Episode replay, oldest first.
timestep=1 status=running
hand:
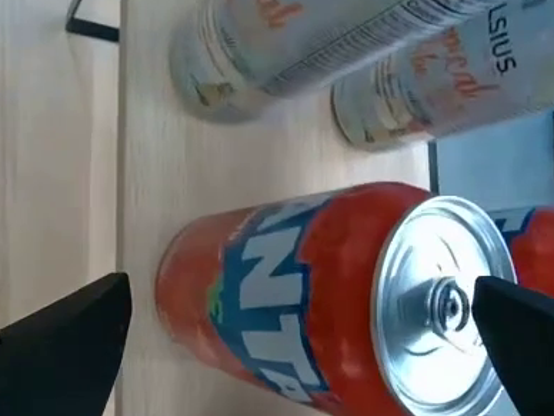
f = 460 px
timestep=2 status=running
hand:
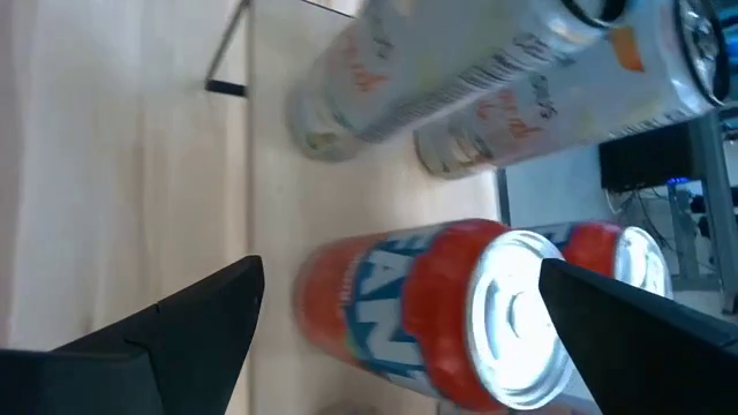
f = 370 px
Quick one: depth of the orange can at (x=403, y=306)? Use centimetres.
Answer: roughly 11.5 cm
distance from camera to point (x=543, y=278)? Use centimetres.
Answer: roughly 10.7 cm
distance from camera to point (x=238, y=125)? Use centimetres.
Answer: roughly 34.4 cm
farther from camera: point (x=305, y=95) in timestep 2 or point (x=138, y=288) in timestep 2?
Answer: point (x=138, y=288) in timestep 2
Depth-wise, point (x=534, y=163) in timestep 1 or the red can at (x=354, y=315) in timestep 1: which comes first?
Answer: the red can at (x=354, y=315) in timestep 1
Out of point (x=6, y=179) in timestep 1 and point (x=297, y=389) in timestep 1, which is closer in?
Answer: point (x=297, y=389) in timestep 1
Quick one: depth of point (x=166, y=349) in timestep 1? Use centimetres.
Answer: roughly 19.2 cm
